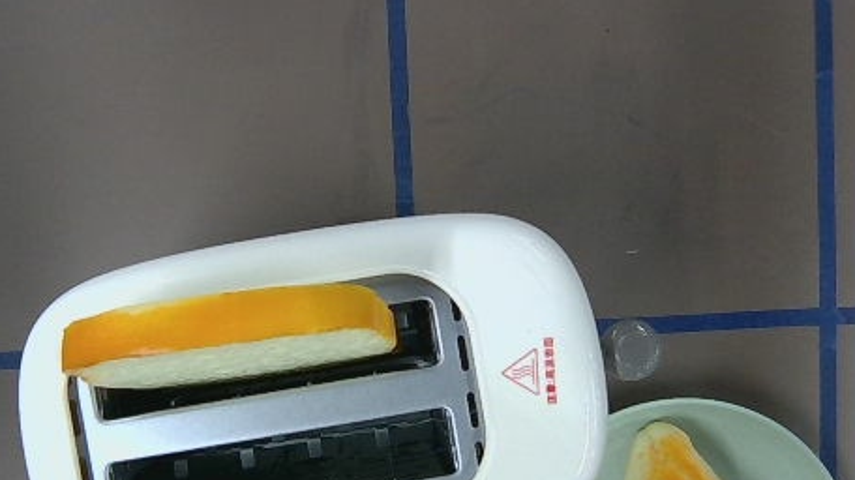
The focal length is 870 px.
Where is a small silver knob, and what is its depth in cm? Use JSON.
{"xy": [636, 349], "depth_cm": 35.1}
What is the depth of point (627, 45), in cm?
48.4
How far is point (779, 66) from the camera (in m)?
0.488
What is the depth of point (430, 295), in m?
0.329
